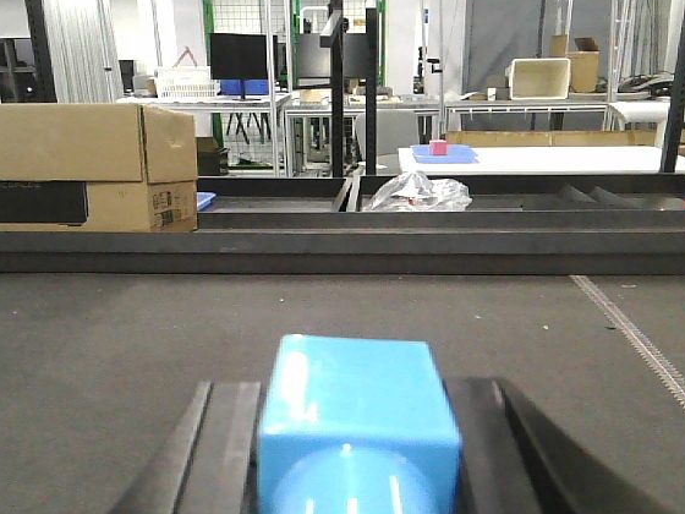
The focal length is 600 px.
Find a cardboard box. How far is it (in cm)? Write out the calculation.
Pixel: (54, 167)
Opposite edges: (77, 104), (77, 229)
Span in the image = 229 − 104 = 125 px
Real span ≈ 20.9 cm
Distance = focal length × real span ÷ span in the image = 600 × 20.9 ÷ 125 = 100.3 cm
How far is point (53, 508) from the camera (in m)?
0.522
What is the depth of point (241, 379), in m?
0.711
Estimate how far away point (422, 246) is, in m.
0.994
